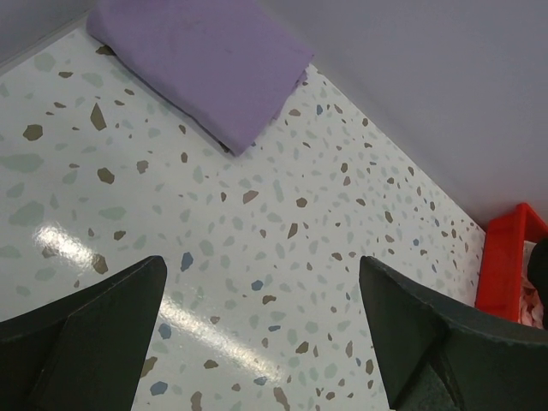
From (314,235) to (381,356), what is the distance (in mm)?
344

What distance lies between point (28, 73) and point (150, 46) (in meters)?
0.13

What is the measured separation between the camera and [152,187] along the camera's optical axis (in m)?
0.37

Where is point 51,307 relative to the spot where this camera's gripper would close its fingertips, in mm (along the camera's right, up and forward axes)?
(-53, -2, -60)

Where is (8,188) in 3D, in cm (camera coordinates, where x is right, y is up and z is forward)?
(-24.6, 1.8, 30.0)

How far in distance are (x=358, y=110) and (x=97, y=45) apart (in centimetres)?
41.0

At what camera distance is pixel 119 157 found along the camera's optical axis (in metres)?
0.36

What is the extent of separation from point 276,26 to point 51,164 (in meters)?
0.36

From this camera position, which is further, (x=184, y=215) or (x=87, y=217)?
(x=184, y=215)

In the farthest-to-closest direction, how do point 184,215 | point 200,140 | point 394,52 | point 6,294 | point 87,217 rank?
point 394,52 → point 200,140 → point 184,215 → point 87,217 → point 6,294

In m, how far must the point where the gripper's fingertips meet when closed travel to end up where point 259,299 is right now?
0.26

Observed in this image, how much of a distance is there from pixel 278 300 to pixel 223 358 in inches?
3.62

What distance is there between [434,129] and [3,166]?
622mm

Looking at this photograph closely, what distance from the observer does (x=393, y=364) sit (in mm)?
106

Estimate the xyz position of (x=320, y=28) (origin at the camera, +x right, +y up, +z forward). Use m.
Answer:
(0.067, 0.294, 0.543)

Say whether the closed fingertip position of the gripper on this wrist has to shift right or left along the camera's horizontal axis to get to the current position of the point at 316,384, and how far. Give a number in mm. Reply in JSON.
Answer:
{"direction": "right", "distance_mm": 52}

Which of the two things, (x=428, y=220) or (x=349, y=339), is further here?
(x=428, y=220)

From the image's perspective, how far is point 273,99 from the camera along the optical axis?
0.45 metres

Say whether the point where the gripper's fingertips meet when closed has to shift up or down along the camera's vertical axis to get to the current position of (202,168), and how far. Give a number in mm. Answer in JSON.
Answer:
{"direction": "up", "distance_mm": 73}

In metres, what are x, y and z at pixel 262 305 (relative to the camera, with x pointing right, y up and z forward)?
(-0.020, -0.114, 0.393)

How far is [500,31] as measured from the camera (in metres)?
0.45

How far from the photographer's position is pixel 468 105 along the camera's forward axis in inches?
21.44

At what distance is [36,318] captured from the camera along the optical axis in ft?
0.26

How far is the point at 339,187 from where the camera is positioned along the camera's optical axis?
0.51 meters

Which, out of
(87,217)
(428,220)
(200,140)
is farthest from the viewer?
(428,220)

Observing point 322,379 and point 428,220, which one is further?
point 428,220

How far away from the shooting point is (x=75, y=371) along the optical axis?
0.08 metres
